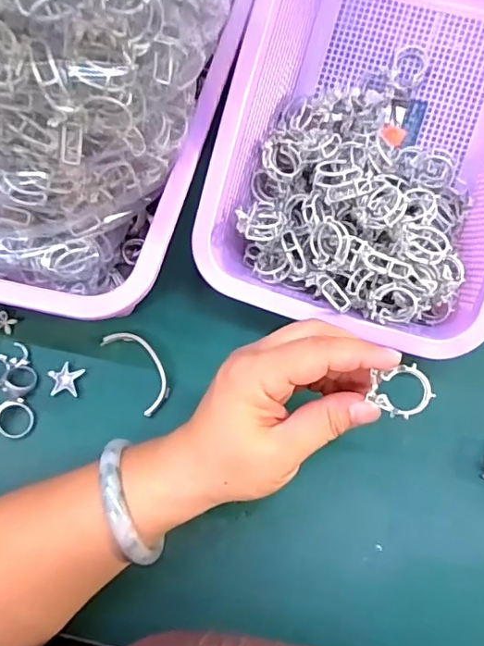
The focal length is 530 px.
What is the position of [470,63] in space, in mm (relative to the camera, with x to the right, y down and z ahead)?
(160, -180, 378)

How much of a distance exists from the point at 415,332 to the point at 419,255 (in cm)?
5.1

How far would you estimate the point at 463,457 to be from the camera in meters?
0.346

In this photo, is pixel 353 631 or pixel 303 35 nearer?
pixel 353 631

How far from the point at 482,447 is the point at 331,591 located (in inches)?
5.37

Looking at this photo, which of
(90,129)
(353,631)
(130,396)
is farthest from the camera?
(130,396)

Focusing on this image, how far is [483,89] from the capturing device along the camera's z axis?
0.376 m

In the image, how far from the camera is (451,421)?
35.6 cm

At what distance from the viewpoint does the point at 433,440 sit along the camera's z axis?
35.0 cm

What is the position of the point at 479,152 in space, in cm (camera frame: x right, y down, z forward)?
(16.4, -11.7, 36.9)

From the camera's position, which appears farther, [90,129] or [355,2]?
[355,2]

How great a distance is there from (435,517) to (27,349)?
296 millimetres

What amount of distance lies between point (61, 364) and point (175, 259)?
0.356ft

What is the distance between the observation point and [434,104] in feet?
1.253

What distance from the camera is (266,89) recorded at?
14.11 inches

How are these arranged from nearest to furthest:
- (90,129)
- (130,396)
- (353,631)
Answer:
(90,129), (353,631), (130,396)

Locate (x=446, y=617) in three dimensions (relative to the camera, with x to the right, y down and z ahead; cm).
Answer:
(12.3, 17.7, 31.0)

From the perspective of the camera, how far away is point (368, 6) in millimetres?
391

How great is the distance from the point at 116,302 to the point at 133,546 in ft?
0.441

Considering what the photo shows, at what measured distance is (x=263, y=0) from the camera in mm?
333

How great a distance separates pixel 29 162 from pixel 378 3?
0.900 ft

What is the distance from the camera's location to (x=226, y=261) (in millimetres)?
363

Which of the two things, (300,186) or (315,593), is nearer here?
(315,593)
